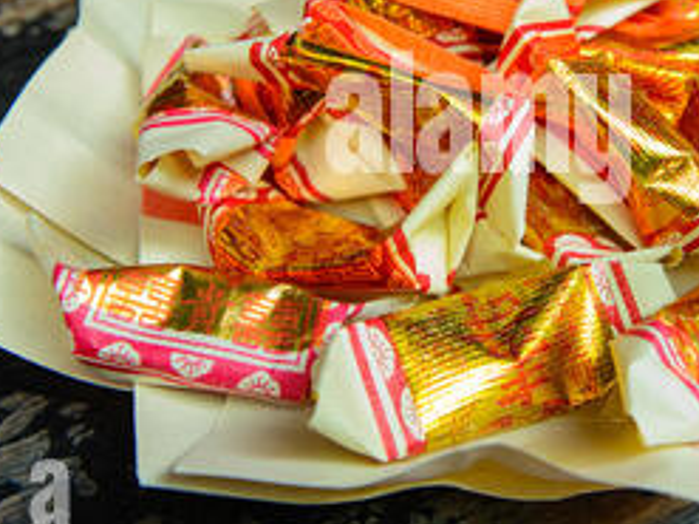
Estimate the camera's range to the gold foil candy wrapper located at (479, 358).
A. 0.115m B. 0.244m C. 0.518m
B

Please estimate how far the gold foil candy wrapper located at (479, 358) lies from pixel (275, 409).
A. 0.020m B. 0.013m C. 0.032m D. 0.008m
C

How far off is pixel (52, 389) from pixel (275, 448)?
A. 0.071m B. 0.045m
B

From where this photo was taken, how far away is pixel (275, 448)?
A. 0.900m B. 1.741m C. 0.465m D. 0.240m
D

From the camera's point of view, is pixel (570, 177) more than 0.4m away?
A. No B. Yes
A

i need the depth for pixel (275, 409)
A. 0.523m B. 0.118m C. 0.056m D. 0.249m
D

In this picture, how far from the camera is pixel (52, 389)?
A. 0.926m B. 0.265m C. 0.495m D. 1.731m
B

